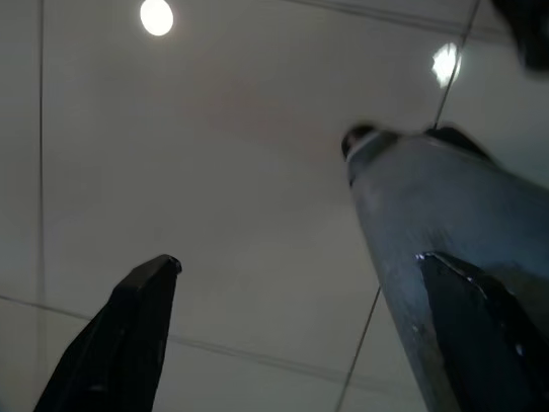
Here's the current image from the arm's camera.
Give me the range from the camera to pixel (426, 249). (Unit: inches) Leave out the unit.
5.0
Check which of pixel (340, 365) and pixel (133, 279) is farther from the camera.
pixel (340, 365)
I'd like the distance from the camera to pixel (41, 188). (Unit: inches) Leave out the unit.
28.5
